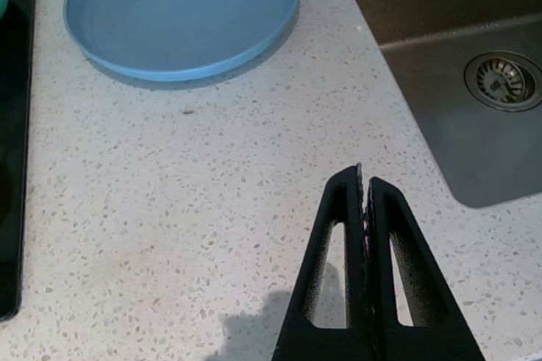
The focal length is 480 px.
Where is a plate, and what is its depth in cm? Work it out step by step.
Pixel: (182, 5)
Edge pixels: (64, 12), (298, 12)
Size in pixels = 298 - 64 = 234 px
Real size ≈ 19.3 cm
Distance = focal length × real size / size in pixels = 480 × 19.3 / 234 = 39.6 cm
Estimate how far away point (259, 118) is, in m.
0.368
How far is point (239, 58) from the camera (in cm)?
37.3
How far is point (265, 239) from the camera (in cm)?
31.5
